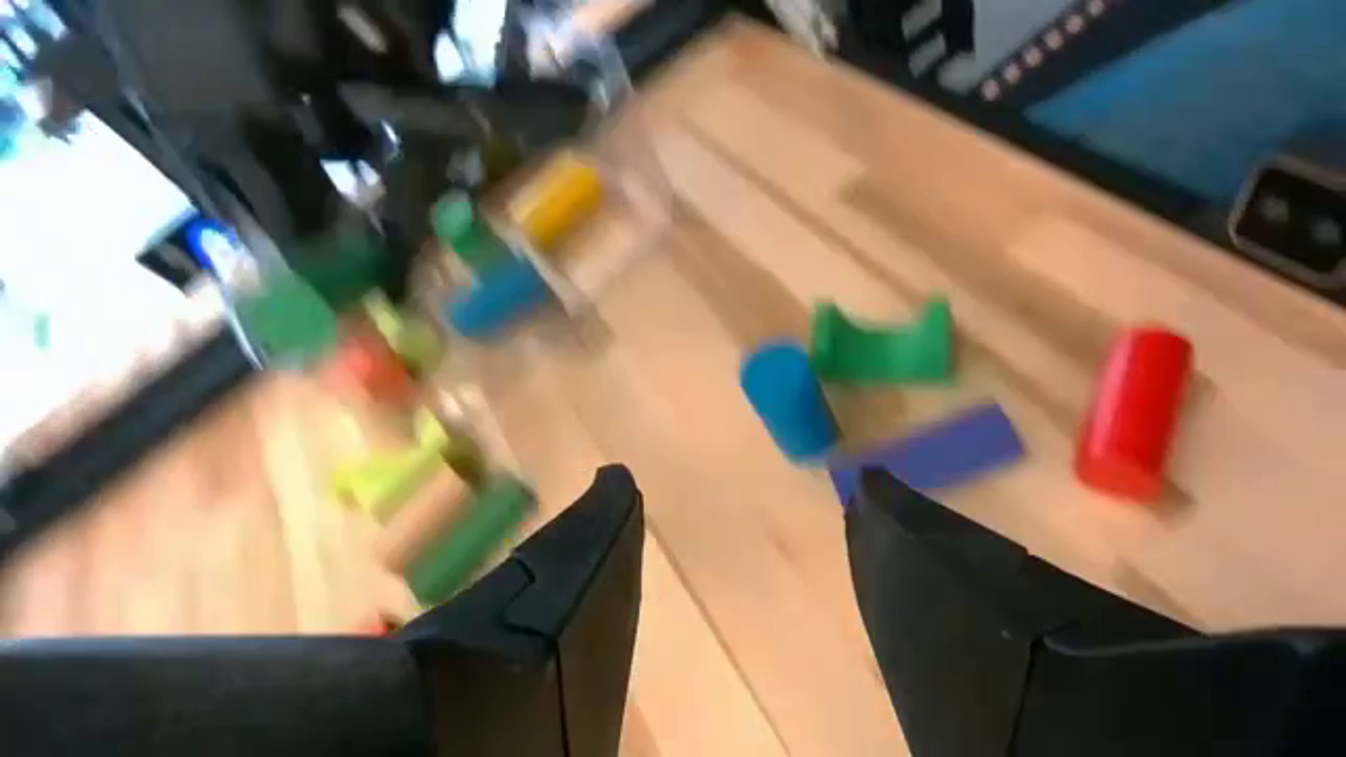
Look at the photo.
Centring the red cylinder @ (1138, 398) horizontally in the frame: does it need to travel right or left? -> Left.
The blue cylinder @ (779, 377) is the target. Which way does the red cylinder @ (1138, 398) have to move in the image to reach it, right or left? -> Left.
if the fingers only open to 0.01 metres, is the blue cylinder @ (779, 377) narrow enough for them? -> No.
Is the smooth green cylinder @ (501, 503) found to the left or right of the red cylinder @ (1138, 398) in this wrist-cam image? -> Left.
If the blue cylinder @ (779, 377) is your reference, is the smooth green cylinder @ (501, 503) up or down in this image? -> Down.
